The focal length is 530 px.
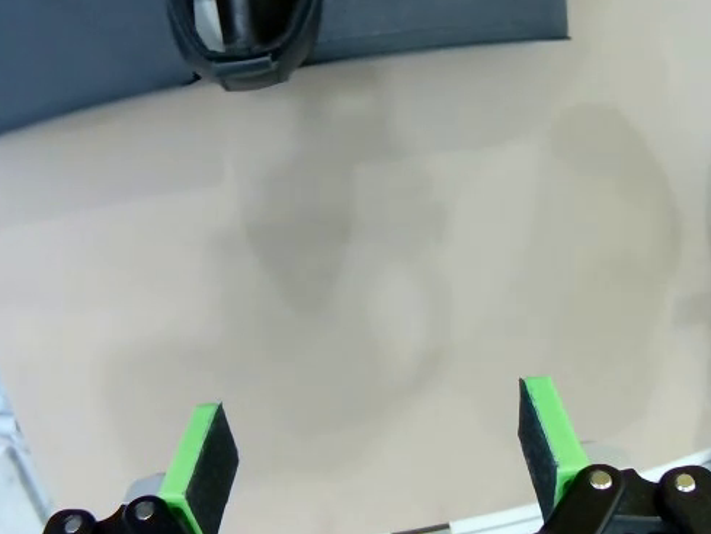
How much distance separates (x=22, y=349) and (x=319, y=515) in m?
0.292

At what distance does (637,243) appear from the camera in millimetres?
377

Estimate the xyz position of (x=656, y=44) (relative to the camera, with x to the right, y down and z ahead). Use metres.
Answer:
(0.234, -0.172, 0.338)

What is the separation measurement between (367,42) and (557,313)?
0.812 ft

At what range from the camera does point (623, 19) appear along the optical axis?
333 millimetres

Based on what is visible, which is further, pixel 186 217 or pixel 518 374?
pixel 518 374

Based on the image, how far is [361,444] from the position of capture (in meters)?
0.410

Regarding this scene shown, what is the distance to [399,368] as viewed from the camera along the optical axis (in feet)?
1.293

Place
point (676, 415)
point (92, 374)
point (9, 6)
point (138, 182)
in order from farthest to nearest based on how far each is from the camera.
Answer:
point (676, 415) → point (92, 374) → point (138, 182) → point (9, 6)

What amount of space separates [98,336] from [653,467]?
516 millimetres

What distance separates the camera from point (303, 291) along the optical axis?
376 millimetres

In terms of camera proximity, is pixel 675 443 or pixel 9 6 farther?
pixel 675 443

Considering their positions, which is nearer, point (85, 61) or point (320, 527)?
point (85, 61)

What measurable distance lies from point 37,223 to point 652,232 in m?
0.483

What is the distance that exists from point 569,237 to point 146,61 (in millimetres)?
315

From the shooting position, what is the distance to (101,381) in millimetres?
388

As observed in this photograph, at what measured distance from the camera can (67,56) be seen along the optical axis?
0.869 feet

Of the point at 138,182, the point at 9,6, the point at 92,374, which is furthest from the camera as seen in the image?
the point at 92,374

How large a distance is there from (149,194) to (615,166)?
345 millimetres

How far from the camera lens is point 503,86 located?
345 mm

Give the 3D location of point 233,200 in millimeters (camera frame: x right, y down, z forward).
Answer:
(-85, -46, 358)

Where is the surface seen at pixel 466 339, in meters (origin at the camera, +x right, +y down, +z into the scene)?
(0.083, 0.055, 0.390)

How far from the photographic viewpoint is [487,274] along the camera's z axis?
37.8 cm
